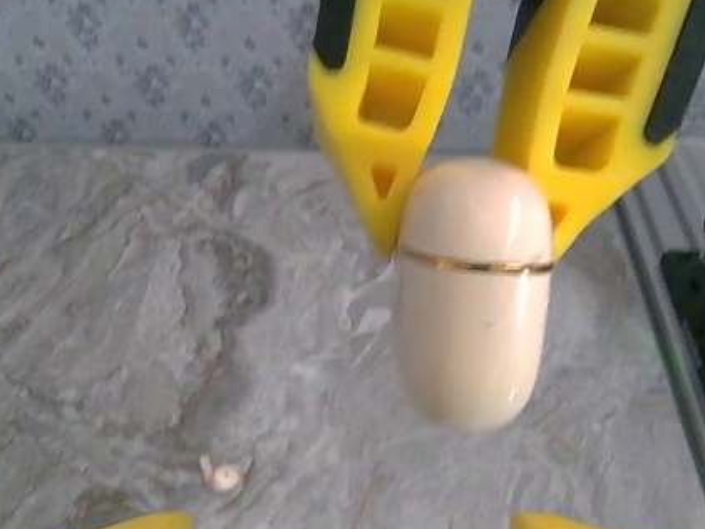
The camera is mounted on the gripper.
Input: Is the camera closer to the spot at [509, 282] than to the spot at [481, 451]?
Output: Yes
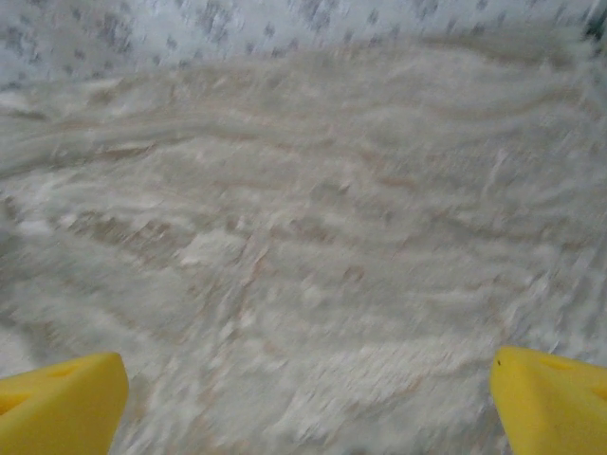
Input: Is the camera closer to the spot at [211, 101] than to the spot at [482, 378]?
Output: No
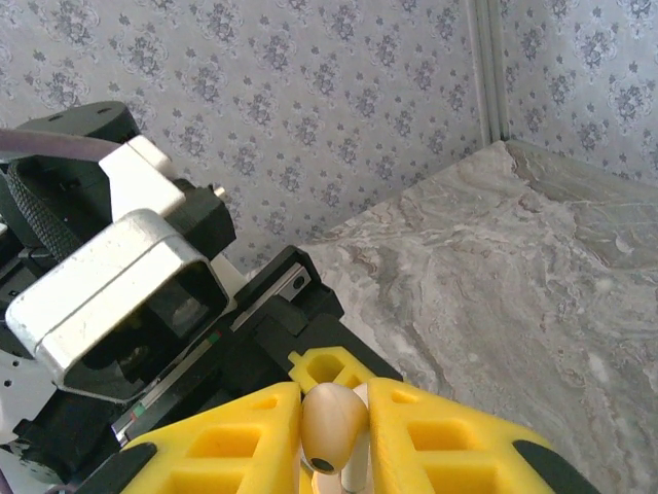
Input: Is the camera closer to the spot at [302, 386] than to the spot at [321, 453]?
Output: No
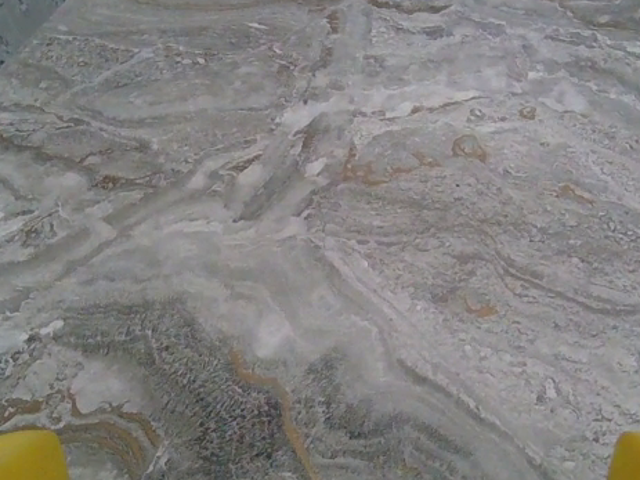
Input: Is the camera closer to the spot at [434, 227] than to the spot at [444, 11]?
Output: Yes
